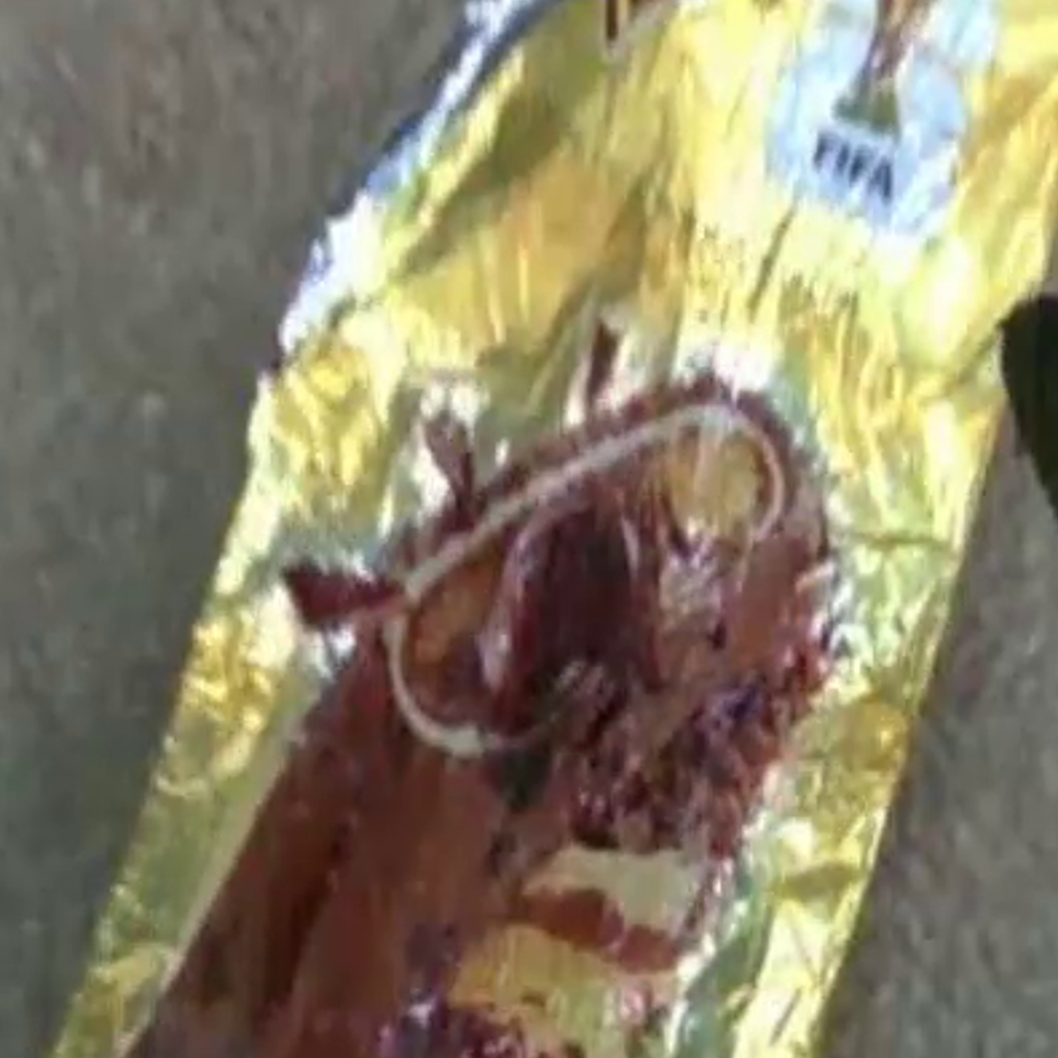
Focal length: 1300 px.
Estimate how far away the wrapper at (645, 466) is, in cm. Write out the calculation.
Physical size ≈ 6.9 cm
Opposite edges: (279, 358), (957, 559)
Size in the image = √((957 - 279)² + (559 - 358)²) = 707 px
Depth = focal length × physical size / size in the image = 1300 × 6.9 / 707 = 12.7 cm
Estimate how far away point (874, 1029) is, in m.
0.133
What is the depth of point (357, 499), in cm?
12.8
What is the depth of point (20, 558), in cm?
13.9
